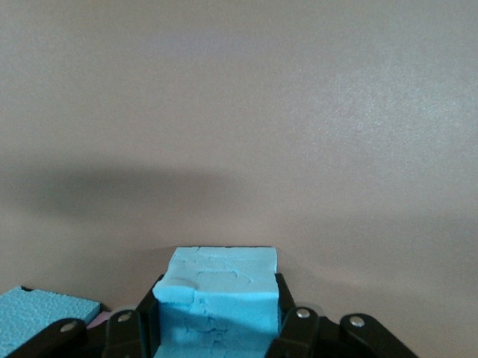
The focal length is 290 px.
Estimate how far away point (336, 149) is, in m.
0.17
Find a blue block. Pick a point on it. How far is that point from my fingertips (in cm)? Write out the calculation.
Where the fingertips would meet: at (221, 285), depth ≈ 16.4 cm
Blue block: at (216, 294), depth ≈ 12.5 cm
Forward = object depth − fingertip depth = 12.5 − 16.4 = -3.9 cm
Right of the fingertips ≈ 0.0 cm
Down from the fingertips ≈ -1.0 cm
Distance = √(forward² + right² + down²) = √((-3.9)² + 0.0² + (-1.0)²) = 4.0 cm
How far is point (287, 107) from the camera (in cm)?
17.3
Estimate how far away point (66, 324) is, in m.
0.10
